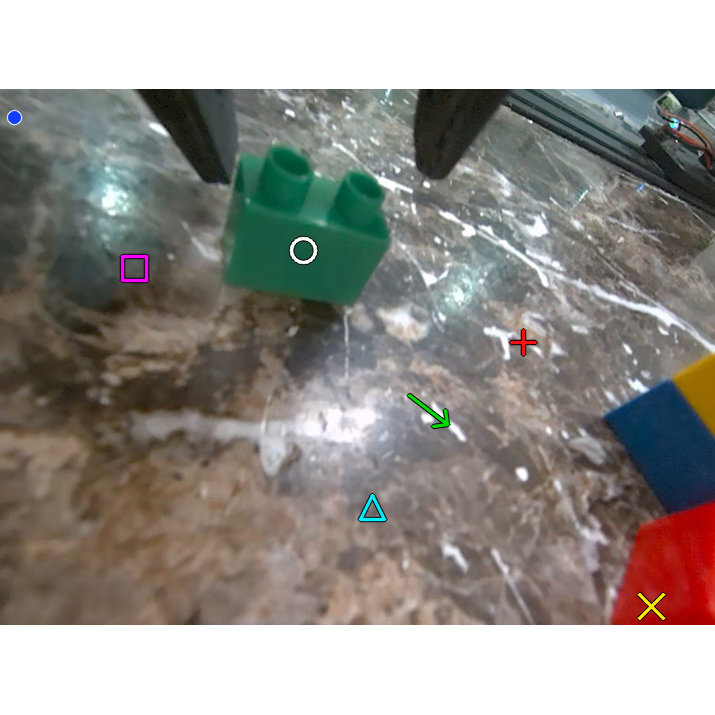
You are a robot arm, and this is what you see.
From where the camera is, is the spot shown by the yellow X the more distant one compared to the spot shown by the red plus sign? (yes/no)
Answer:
no
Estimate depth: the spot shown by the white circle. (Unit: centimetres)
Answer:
about 8.5 cm
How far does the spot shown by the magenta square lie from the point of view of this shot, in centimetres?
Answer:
about 8.0 cm
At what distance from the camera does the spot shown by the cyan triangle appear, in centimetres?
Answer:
about 7.4 cm
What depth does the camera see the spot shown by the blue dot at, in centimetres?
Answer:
about 8.8 cm
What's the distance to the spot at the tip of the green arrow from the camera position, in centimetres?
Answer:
about 9.5 cm
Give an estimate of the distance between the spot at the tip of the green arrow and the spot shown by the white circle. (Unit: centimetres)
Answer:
about 4.8 cm
